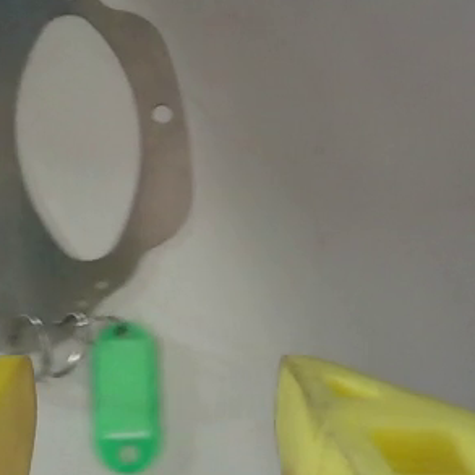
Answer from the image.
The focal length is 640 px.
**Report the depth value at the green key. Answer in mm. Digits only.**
216

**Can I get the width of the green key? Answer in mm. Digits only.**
22

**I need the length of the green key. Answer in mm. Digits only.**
48

